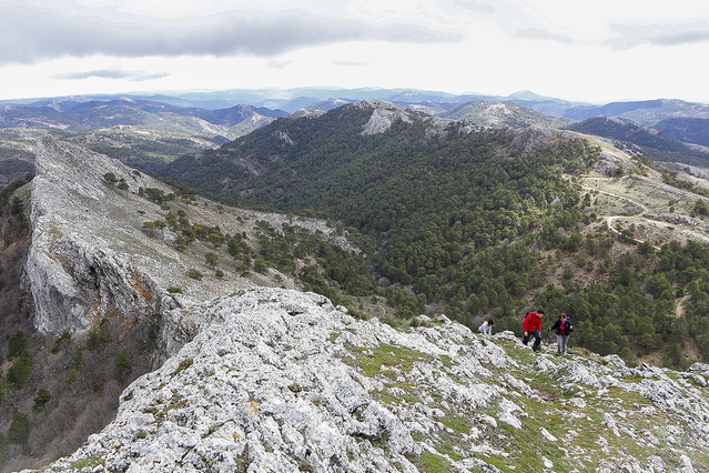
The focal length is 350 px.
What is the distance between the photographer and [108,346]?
39490 millimetres

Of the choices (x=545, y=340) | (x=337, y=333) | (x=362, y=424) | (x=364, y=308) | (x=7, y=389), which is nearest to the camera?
(x=362, y=424)

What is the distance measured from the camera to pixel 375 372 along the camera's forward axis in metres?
22.3

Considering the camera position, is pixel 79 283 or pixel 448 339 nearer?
pixel 448 339

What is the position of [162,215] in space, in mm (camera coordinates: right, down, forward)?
(-42938, -4443, 74692)

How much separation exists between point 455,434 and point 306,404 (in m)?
8.22

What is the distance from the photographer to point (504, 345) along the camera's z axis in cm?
3613

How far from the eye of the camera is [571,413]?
23.4 metres

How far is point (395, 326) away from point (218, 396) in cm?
2690

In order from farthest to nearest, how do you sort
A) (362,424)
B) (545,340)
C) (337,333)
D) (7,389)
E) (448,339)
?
(545,340) → (7,389) → (448,339) → (337,333) → (362,424)

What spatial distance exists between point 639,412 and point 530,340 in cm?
1464

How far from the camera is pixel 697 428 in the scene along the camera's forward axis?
73.5 feet

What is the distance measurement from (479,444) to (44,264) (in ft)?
173

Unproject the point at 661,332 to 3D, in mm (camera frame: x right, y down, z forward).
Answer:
(47756, 15054, 58769)

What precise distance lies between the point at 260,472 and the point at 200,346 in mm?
13877

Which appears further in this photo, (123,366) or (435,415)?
(123,366)

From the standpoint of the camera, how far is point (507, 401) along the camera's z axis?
75.9ft

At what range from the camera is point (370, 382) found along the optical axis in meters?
20.3

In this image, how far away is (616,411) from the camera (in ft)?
77.2

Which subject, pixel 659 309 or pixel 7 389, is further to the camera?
pixel 659 309

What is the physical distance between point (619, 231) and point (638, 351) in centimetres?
3425

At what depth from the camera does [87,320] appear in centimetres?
4293

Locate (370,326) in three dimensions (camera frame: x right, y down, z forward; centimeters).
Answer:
(116, 783, 3057)
